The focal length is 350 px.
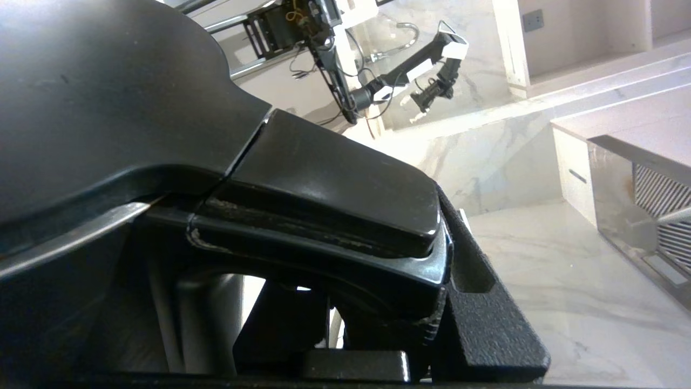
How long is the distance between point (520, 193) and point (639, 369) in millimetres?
829

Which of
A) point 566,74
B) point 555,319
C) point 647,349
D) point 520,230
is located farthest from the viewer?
point 566,74

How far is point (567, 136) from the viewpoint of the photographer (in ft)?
4.090

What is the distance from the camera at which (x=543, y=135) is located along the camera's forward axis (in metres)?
1.345

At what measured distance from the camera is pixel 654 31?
1504 millimetres

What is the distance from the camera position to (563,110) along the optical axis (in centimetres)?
131.3

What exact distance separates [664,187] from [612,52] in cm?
124.1

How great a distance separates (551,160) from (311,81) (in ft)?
3.294

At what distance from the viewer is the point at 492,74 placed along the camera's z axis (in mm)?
1725

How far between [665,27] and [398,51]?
1156 mm

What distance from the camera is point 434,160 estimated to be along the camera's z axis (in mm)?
1450

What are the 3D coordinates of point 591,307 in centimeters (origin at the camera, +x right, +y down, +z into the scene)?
(61.3, 28.0, 86.9)

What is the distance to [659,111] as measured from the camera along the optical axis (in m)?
1.107

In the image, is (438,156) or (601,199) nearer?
(601,199)

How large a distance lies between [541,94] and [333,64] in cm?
91.5

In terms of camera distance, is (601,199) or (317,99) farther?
(317,99)

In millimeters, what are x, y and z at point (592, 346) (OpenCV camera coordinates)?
(549, 338, 776)

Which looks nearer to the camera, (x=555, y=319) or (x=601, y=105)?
(x=555, y=319)

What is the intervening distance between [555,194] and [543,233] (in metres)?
0.275

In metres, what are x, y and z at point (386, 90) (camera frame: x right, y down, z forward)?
(0.139, -0.381, 1.259)

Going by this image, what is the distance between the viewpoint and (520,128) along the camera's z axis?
1.354 meters

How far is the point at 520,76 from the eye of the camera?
158.9cm

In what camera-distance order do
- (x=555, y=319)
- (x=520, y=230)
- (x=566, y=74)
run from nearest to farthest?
(x=555, y=319)
(x=520, y=230)
(x=566, y=74)
